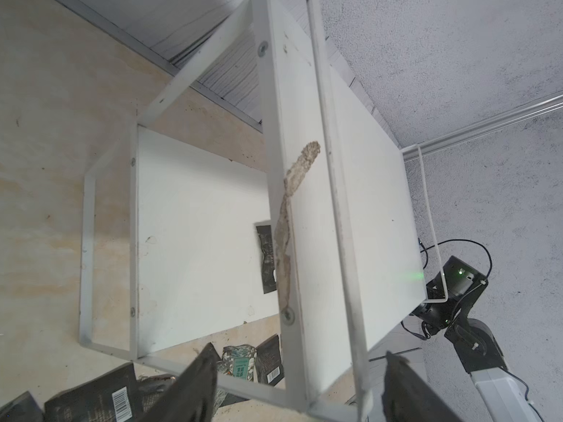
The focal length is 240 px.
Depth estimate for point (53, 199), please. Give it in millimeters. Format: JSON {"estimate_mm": 310}
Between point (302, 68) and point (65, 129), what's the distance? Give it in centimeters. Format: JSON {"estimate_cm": 35.1}
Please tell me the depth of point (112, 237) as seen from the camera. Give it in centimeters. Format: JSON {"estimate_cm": 34.6}
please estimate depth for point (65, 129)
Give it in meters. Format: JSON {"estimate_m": 0.335}
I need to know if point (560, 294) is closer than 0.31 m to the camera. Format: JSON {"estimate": false}
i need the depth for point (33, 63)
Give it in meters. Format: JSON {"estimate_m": 0.326}
